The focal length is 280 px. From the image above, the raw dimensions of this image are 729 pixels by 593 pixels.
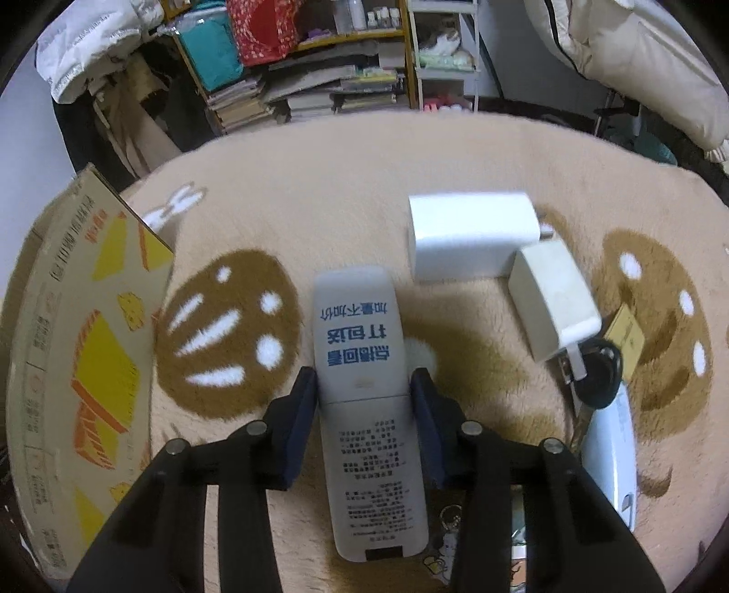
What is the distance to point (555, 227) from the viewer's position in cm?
15.4

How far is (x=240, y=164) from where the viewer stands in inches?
9.65

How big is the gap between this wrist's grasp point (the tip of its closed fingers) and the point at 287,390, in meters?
0.043

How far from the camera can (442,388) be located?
12.9 cm

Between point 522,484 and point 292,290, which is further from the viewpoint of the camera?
point 292,290

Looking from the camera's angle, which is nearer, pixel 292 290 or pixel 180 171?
pixel 292 290

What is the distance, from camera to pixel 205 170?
10.38 inches

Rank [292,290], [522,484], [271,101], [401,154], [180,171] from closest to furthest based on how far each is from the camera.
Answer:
[522,484]
[292,290]
[401,154]
[180,171]
[271,101]

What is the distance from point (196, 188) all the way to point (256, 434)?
0.903 ft

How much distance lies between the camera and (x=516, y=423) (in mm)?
114

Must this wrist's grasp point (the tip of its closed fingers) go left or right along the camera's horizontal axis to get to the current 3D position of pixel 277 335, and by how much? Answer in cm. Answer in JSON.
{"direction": "left", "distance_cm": 5.0}

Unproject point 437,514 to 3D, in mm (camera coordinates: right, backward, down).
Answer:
(34, -101, 99)

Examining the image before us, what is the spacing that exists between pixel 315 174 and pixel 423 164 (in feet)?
0.287

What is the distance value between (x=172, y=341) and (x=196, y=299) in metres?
0.035

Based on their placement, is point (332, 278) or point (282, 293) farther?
point (282, 293)

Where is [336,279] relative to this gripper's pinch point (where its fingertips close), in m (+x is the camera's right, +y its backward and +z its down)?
(-0.014, -0.003, -0.047)

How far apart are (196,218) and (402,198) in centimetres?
17.8

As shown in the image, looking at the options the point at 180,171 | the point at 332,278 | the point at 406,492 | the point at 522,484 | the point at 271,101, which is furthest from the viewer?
the point at 271,101

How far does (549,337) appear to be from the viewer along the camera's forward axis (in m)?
0.102

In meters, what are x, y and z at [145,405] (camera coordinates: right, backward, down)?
(-0.150, -0.140, 0.070)

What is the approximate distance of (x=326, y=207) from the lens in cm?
19.0

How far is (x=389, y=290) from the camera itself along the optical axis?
127 millimetres

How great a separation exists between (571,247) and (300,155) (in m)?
0.236

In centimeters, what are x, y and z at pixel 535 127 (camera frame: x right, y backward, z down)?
(18.6, -22.0, -19.0)

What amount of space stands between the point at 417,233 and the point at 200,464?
0.391 ft

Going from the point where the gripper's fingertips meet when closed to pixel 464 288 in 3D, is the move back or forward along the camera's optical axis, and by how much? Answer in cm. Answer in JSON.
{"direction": "forward", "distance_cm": 2.0}

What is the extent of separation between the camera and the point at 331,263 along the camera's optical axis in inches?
6.59
